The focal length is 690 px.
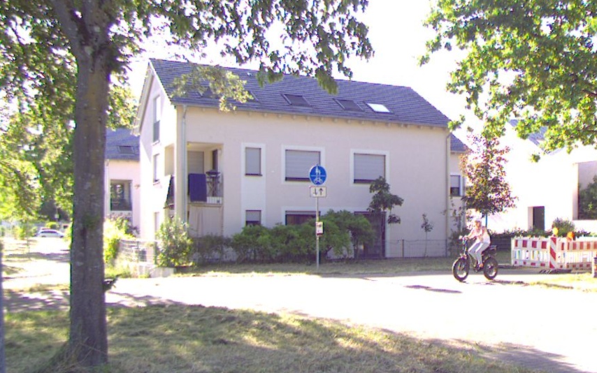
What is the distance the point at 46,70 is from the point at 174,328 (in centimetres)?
1145

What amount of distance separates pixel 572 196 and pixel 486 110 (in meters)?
33.9

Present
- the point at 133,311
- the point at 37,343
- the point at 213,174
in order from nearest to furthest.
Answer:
the point at 37,343, the point at 133,311, the point at 213,174

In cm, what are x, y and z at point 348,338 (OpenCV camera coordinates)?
(62, 179, 839)

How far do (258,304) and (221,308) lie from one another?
185 cm

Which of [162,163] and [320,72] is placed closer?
[320,72]

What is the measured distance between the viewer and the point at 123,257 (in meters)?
33.7

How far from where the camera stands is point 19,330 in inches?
376

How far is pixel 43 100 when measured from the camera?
19593 millimetres

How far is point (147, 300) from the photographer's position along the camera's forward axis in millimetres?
13361

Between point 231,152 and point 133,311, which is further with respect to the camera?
point 231,152

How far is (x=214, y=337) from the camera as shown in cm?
817

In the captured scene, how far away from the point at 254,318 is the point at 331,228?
21.0 metres

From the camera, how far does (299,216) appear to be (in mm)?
33993

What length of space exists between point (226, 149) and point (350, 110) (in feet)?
22.3

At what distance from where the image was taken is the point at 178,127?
1255 inches

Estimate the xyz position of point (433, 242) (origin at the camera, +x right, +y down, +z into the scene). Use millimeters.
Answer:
(7236, 2874, 36606)

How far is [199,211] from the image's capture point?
32.2m

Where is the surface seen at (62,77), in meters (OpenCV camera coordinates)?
(-5.89, -2.63, 18.51)

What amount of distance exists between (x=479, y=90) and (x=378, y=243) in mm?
16894

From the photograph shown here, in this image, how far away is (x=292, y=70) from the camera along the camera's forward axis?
28.0ft

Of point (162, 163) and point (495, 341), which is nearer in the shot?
point (495, 341)

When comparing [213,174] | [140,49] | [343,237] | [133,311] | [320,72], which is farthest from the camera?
[213,174]
